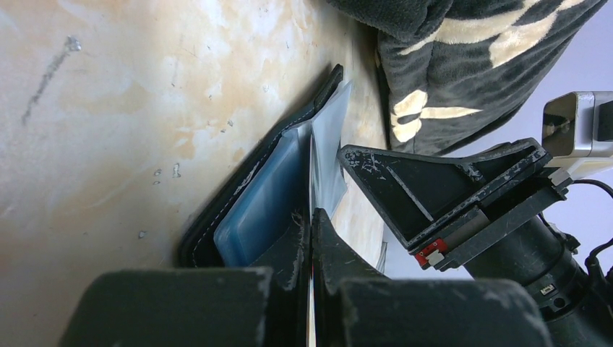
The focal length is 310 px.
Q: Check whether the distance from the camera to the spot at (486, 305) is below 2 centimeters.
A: no
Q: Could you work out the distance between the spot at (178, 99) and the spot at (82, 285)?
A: It comes to 5 centimeters.
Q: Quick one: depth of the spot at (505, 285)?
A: Looks like 3 centimeters.
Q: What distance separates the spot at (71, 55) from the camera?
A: Approximately 6 centimeters.
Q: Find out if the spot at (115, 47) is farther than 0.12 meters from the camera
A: no
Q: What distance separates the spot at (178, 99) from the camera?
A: It's 9 centimeters away.
